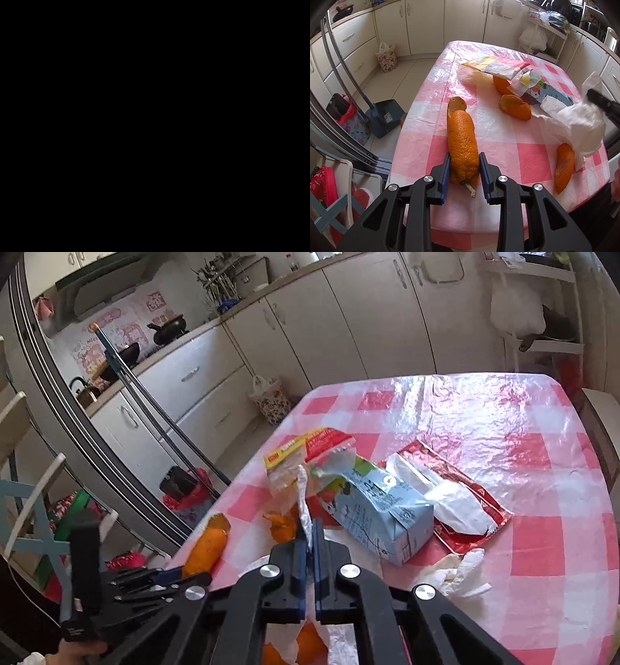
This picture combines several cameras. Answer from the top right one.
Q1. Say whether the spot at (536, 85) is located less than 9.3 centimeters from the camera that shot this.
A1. no

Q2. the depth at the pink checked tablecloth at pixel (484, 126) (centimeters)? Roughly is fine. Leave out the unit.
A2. 16

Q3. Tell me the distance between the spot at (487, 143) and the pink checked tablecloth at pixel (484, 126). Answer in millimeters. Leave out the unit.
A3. 27

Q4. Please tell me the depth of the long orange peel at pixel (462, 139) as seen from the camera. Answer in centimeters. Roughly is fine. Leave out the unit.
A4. 11

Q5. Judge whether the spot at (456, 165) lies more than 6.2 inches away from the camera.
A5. no

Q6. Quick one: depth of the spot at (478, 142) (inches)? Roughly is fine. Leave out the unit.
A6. 6

